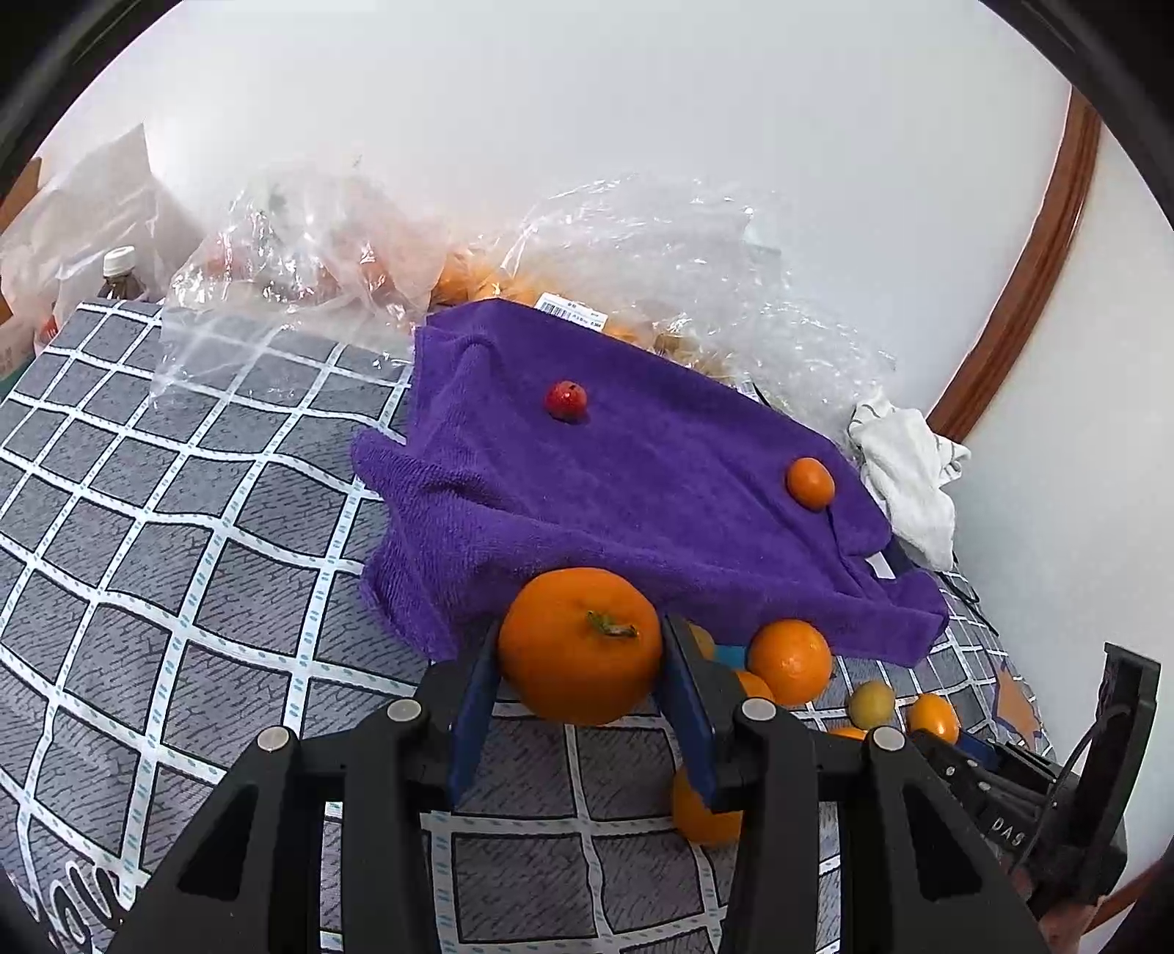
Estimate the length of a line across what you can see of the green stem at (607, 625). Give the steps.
Real size ≈ 1.2 cm
Endpoints: (587, 617), (636, 637)
Apparent size = √((636 - 587)² + (637 - 617)²) = 53 px
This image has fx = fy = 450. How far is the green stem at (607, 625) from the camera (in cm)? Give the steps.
Distance from the camera = focal length × real size / apparent size = 450 × 1.2 / 53 = 10.2 cm
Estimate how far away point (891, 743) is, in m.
0.062
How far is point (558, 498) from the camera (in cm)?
20.0
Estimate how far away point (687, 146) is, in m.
0.325
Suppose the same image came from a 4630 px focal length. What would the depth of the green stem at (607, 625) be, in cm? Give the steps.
Distance from the camera = focal length × real size / apparent size = 4630 × 1.2 / 53 = 104.8 cm
